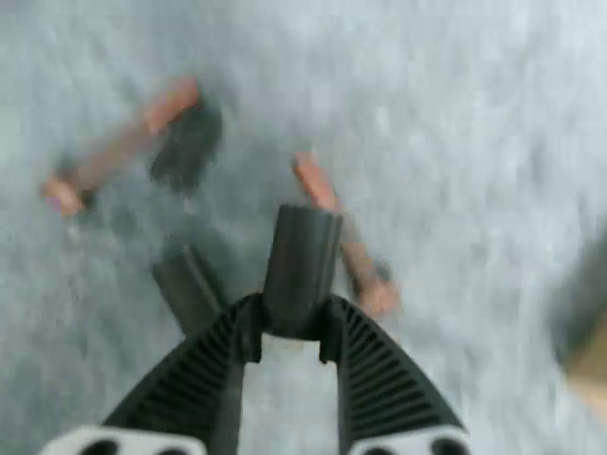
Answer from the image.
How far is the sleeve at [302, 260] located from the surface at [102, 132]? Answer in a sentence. A straight line from the sleeve at [302, 260] to the surface at [102, 132] would be 10.4 centimetres long.
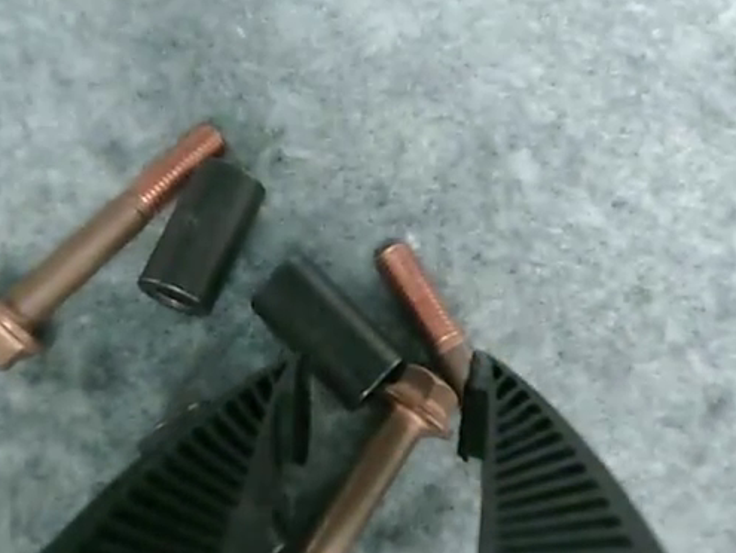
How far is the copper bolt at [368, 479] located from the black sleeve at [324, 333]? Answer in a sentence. A straight line from the copper bolt at [368, 479] to the black sleeve at [324, 333] would be 3.1 centimetres long.
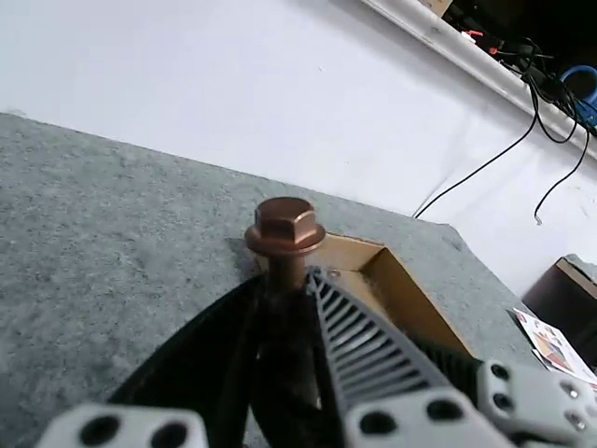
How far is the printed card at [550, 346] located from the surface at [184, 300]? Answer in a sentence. A straight line from the printed card at [550, 346] to the surface at [184, 300] would be 50.1 centimetres long.
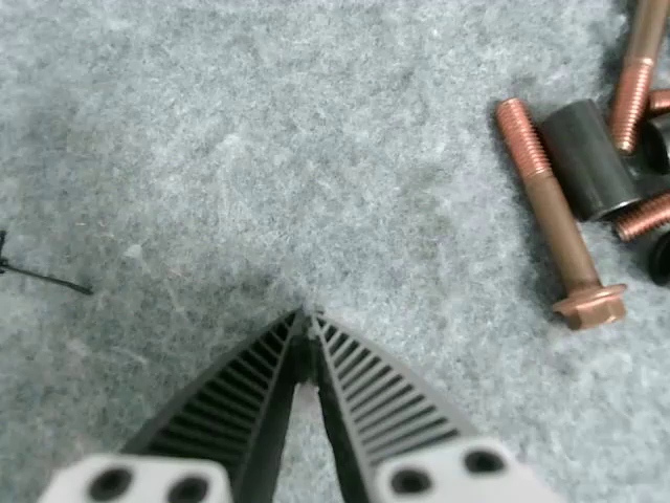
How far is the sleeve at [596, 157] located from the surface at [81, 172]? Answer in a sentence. A straight line from the sleeve at [596, 157] to the surface at [81, 172] would be 16.4 centimetres long.
